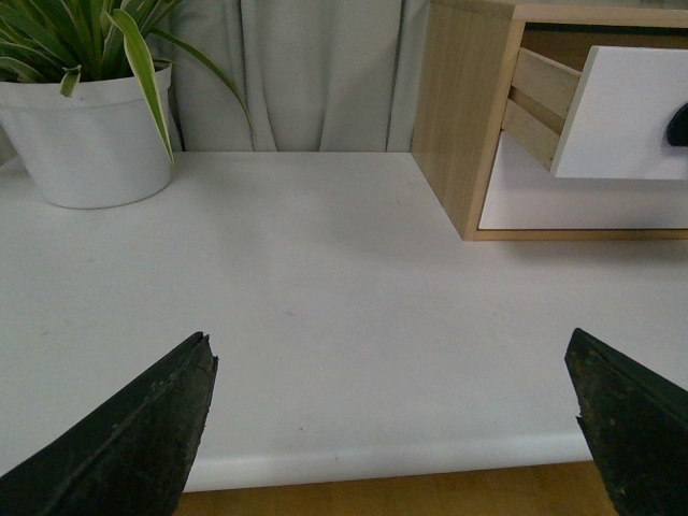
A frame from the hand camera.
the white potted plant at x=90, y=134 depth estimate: 41 cm
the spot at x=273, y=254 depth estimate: 41 cm
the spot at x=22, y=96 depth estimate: 38 cm
